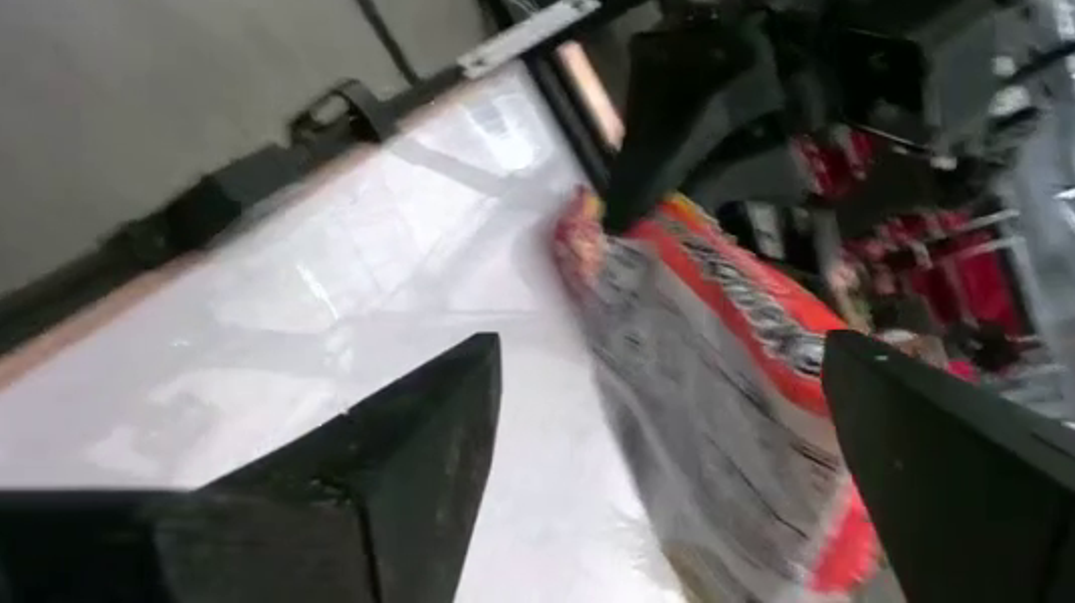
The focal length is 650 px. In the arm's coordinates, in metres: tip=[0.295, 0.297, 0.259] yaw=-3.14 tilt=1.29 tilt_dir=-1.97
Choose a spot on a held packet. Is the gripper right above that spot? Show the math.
Held packet: pixel (726, 362)
Spot straight below the gripper: (23, 590)
Gap right in the picture: about 0.061 m
Gap up in the picture: about 0.035 m
Picture right, in the arm's axes = (cos(yaw), sin(yaw)) = (cos(-3.14), sin(-3.14)) = (-1.000, -0.002)
Picture up, in the arm's axes = (-sin(yaw), cos(yaw)) = (0.002, -1.000)
Move = gap right * picture right + gap up * picture up = 0.061 * (-1.000, -0.002) + 0.035 * (0.002, -1.000) = (-0.061, -0.035) m
Target = tip + move = (0.295, 0.297) + (-0.061, -0.035) = (0.234, 0.262) m
Length of the move = sqrt((-0.061)^2 + (-0.035)^2) = 0.070 m
Lined up (within 0.02 m)? 0.070 >= 0.02, so no
